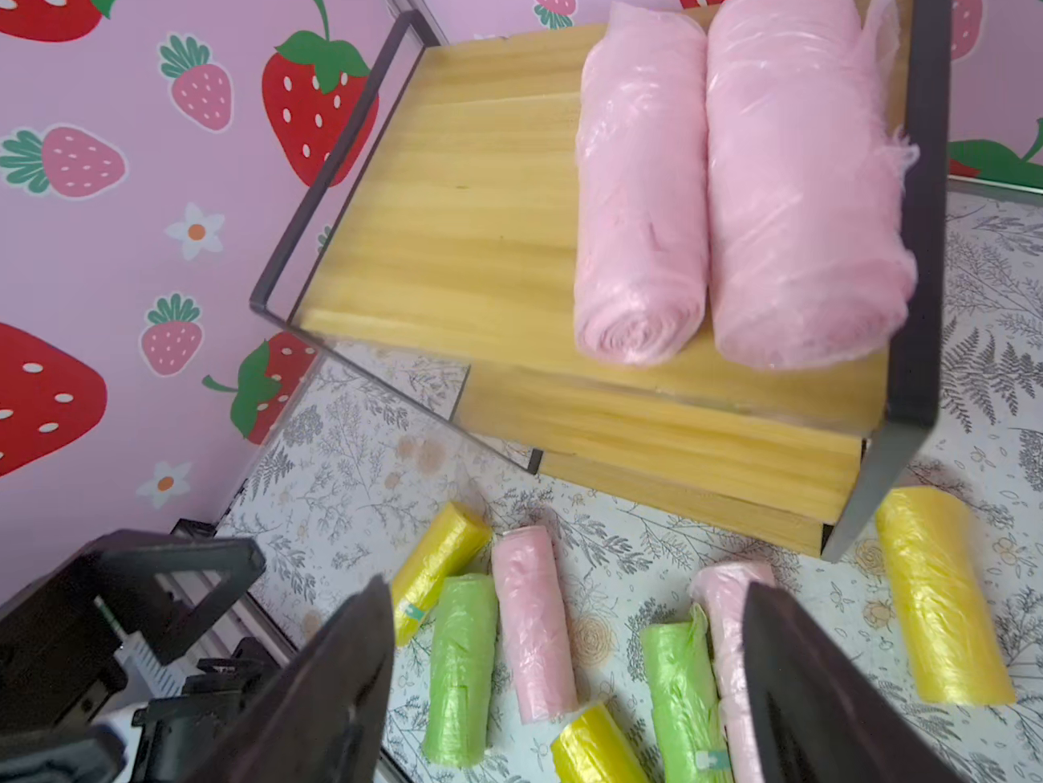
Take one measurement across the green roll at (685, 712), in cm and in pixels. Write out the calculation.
True span ≈ 4.9 cm
Edges: (654, 718), (718, 707)
Apparent span = √((718 - 654)² + (718 - 707)²) = 65 px
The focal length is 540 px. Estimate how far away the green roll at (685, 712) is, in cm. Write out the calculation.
Distance from the camera = focal length · true span / apparent span = 540 · 4.9 / 65 = 40.7 cm
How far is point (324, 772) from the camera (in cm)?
7.2
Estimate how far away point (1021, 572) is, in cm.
41.0
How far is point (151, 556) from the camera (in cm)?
25.3
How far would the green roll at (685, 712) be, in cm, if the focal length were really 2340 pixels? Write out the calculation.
Distance from the camera = focal length · true span / apparent span = 2340 · 4.9 / 65 = 176.4 cm
